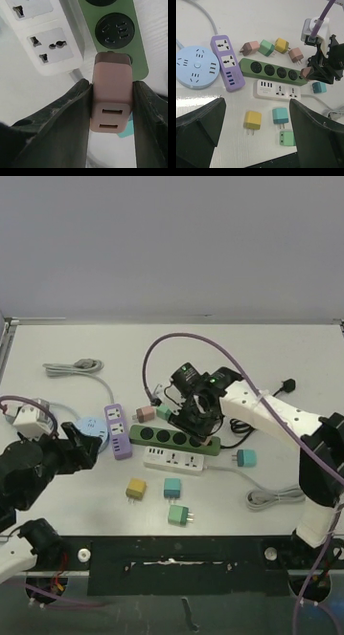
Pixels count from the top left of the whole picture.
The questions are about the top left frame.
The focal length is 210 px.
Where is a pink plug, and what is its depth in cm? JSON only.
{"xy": [112, 88], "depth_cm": 13.3}
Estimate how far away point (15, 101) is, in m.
0.27
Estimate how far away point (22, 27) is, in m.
0.18
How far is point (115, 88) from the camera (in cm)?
13.3
